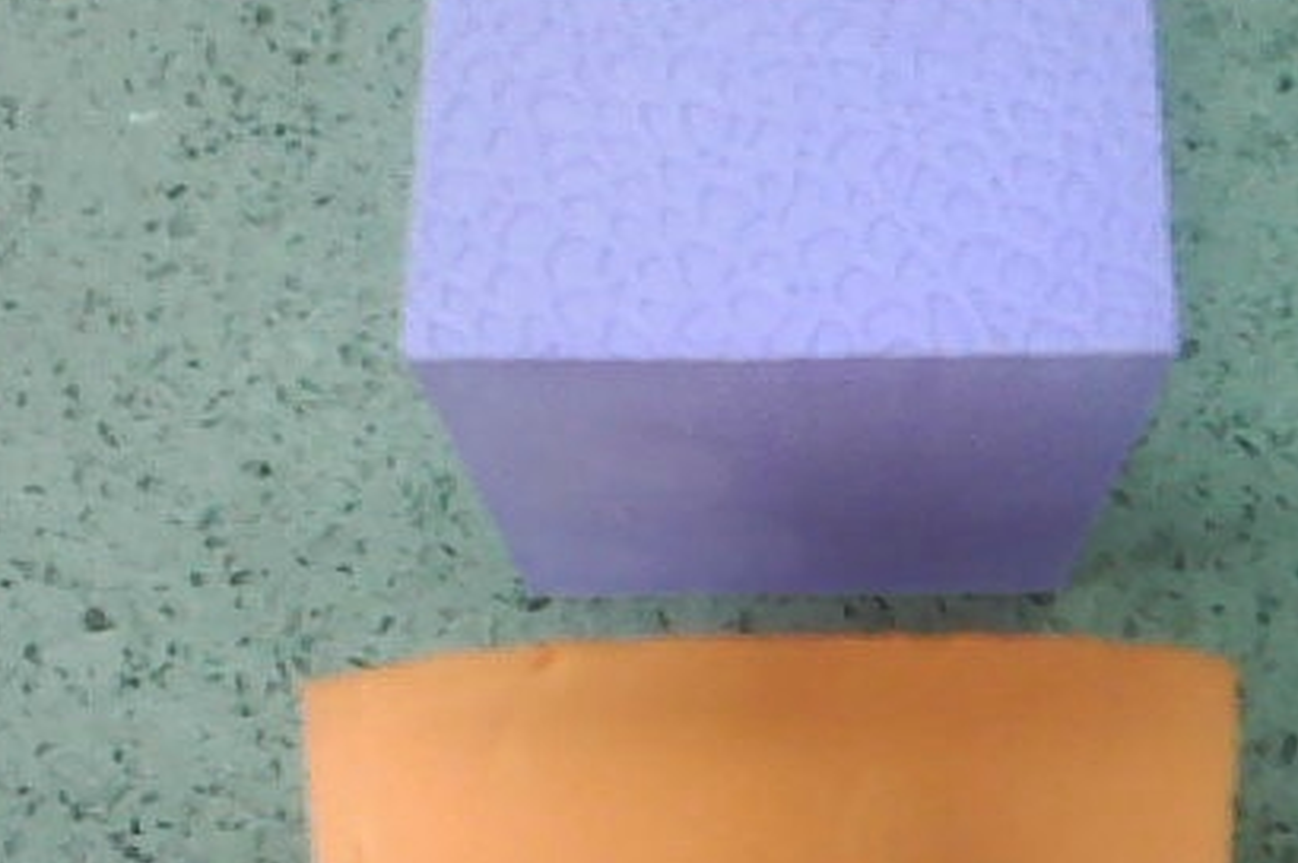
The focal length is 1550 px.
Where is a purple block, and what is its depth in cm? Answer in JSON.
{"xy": [791, 299], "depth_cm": 12.1}
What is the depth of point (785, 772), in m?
0.088
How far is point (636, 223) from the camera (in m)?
0.124
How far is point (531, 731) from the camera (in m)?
0.089
